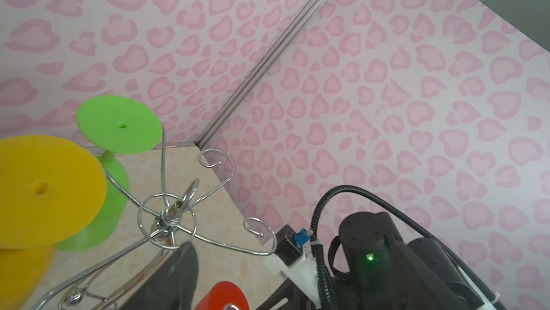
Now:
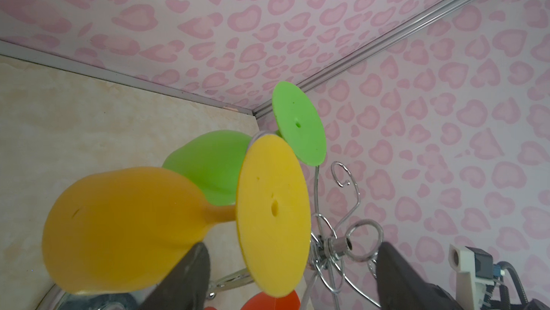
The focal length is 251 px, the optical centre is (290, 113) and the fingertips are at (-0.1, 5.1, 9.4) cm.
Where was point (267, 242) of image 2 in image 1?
[20, 216]
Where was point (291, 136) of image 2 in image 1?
[106, 138]
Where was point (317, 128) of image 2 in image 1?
[147, 124]
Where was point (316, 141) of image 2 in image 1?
[146, 134]
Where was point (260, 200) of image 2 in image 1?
[6, 186]
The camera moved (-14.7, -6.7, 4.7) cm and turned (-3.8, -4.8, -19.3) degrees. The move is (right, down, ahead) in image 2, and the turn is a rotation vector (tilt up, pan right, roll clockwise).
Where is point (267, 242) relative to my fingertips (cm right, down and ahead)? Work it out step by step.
In image 1: (20, 216)
Lens distortion: small
With the camera's turn undone = (20, 216) rotated by (3.8, 4.8, 19.3) degrees = (50, 108)
Disparity in x = 50 - 267 = -217 px
Pixels from centre = 50 - 290 = -240 px
Depth = (focal length · move right - pixels from centre · move ahead) / disparity = (251 · (-14.7) - (-240) · 4.7) / (-217) = (-3689.7 - (-1128)) / (-217) = -2561.7 / (-217) = 11.8 cm
Right of the camera ≈ -1.1 cm
Down from the camera ≈ 5.7 cm
Offset = (right, down, depth) - fingertips = (-1.1, 5.7, 11.8) - (-0.1, 5.1, 9.4) = (-1.0, 0.6, 2.4) cm
If I closed now, would that point be between the fingertips? no
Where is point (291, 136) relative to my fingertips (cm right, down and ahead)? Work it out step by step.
In image 1: (106, 138)
Lens distortion: small
With the camera's turn undone = (106, 138) rotated by (3.8, 4.8, 19.3) degrees = (140, 65)
Disparity in x = 140 - 291 = -151 px
Pixels from centre = 140 - 290 = -150 px
Depth = (focal length · move right - pixels from centre · move ahead) / disparity = (251 · (-14.7) - (-150) · 4.7) / (-151) = (-3689.7 - (-705)) / (-151) = -2984.7 / (-151) = 19.8 cm
Right of the camera = (x - centre x) · depth / focal length = (291 - 290) · 19.8 / 251 = 0.1 cm
Down from the camera = (y - centre y) · depth / focal length = (136 - 113) · 19.8 / 251 = 1.8 cm
Offset = (right, down, depth) - fingertips = (0.1, 1.8, 19.8) - (-0.1, 5.1, 9.4) = (0.2, -3.3, 10.4) cm
If I closed now, would that point be between the fingertips? no
